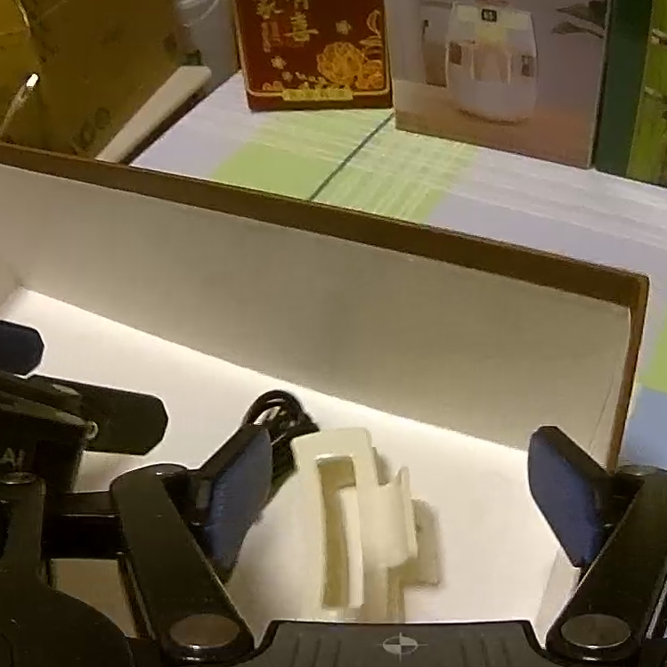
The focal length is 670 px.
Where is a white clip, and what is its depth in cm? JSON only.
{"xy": [358, 517], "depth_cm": 23.7}
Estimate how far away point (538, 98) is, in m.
0.39
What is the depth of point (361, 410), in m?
0.29
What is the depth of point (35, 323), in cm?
34.2
